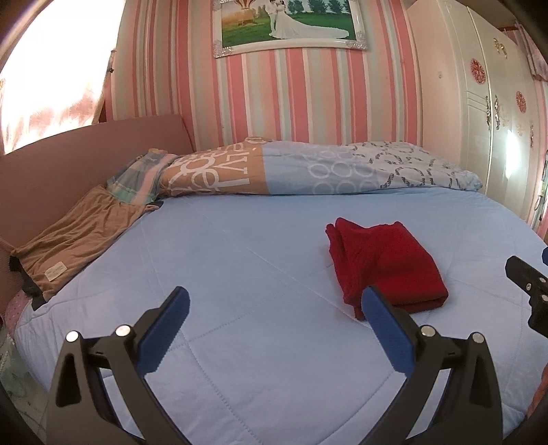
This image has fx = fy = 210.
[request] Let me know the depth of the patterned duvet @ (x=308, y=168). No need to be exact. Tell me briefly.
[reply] 34 inches, roughly.
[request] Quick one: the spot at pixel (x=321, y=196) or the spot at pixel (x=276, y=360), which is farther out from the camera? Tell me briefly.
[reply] The spot at pixel (x=321, y=196).
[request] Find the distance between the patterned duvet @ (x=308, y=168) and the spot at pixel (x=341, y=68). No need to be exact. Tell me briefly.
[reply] I'd say 49 inches.
